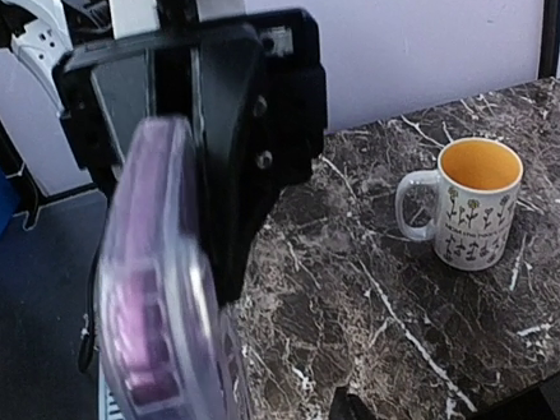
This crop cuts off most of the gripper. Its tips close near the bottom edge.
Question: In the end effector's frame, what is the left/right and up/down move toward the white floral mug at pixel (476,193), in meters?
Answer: Move 0.202 meters right and 0.067 meters down.

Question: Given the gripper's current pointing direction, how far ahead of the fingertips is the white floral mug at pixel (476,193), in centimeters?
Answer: Looks like 26.3 centimeters.

